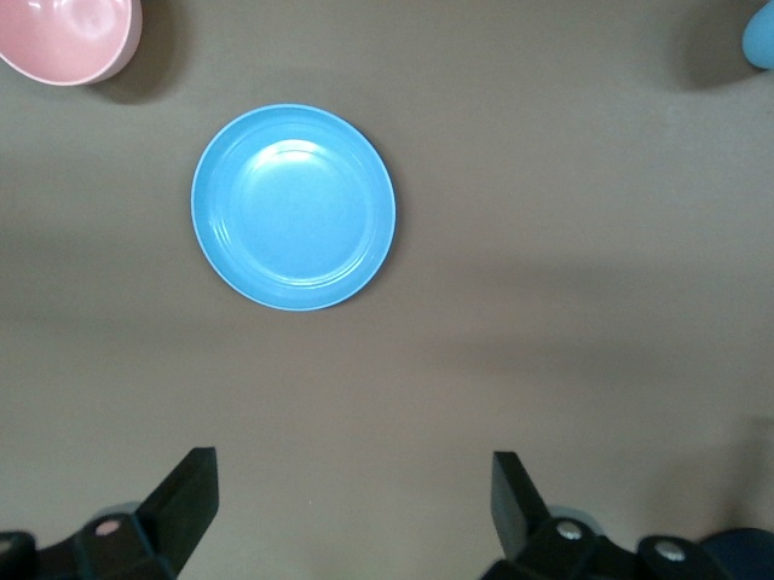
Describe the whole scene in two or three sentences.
A round, empty blue plate lies on a plain greyish-beige surface, with part of a pink bowl at the top left corner. The edge of a rounded blue object shows at the top right. Two black gripper fingers reach in from the bottom of the view.
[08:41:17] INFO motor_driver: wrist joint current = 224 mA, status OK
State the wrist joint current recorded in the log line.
The recorded wrist joint current is 224 mA.
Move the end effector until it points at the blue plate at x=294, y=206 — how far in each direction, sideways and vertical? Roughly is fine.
Left 8cm and up 11cm
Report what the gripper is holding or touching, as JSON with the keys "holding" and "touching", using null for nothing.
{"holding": null, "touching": null}
